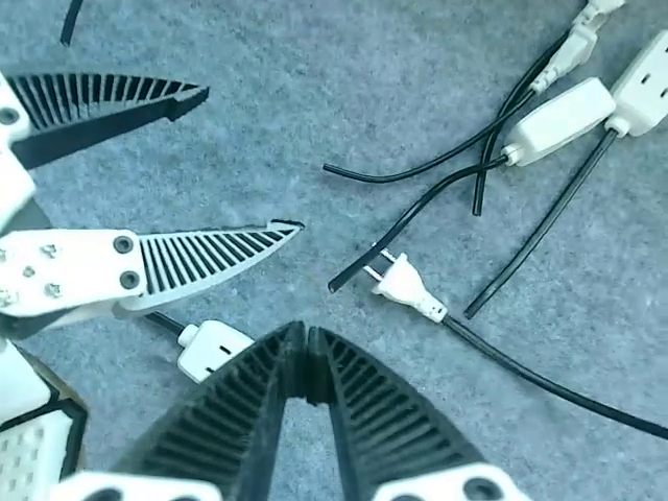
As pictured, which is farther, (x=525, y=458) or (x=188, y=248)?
(x=525, y=458)

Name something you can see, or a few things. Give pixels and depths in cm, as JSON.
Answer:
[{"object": "white socket", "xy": [214, 350], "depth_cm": 23.1}]

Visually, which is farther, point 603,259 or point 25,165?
point 603,259

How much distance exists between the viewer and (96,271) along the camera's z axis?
0.417ft

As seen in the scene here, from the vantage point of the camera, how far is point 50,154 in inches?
5.77

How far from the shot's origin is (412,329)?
0.248m

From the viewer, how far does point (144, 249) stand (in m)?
0.143

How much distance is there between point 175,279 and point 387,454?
9.0cm

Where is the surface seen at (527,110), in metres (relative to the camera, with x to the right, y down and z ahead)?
(0.101, -0.079, 0.262)

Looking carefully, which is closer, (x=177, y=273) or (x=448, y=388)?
(x=177, y=273)

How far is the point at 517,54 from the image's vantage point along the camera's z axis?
0.267 metres

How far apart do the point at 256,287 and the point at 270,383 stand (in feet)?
0.493

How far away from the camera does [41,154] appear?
0.471ft

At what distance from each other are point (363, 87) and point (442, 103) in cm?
4.5

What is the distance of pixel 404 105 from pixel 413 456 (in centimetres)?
21.5

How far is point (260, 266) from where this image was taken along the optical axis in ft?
0.829

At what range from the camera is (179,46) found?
269 mm

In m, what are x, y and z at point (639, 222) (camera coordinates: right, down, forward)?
(0.158, -0.016, 0.255)
